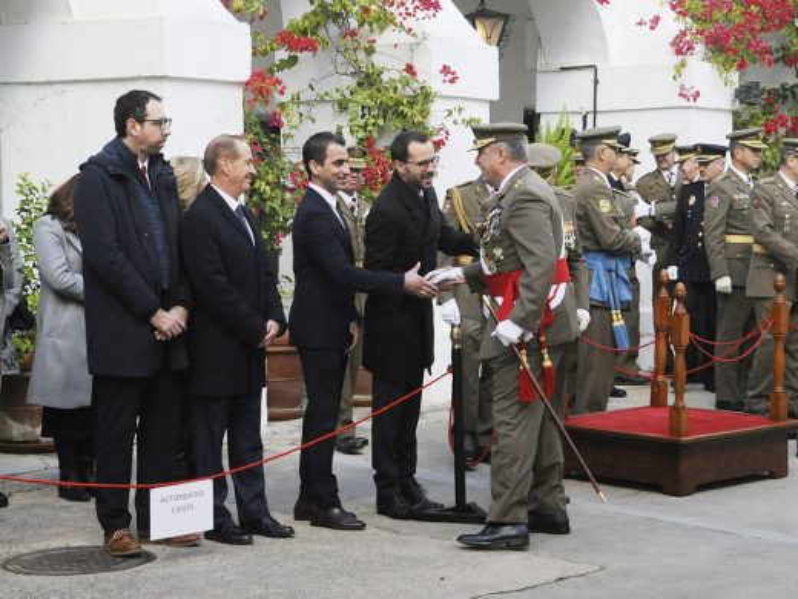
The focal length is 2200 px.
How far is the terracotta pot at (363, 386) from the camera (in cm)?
1527.1
